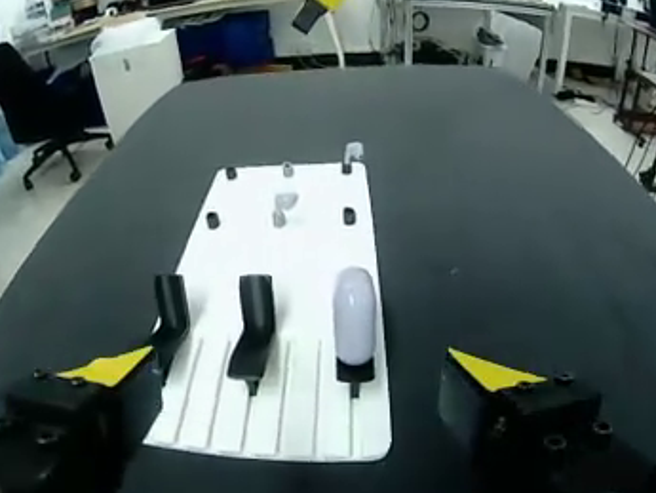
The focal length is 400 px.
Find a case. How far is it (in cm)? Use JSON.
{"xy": [354, 316], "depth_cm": 20.1}
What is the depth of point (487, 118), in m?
0.516
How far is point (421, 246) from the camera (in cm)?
32.4
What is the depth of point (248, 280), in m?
0.246
